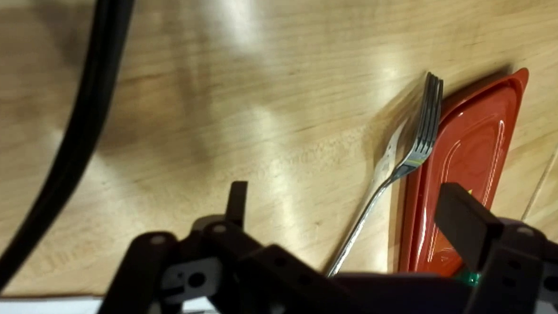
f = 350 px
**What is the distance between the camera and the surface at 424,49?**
~21.6 centimetres.

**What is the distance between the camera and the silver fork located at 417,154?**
~21.9 centimetres.

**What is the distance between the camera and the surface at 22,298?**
~15.8 centimetres.

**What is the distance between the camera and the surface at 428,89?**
~22.1 centimetres.

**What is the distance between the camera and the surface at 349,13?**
~17.7 centimetres.

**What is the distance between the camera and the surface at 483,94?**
~25.5 centimetres.

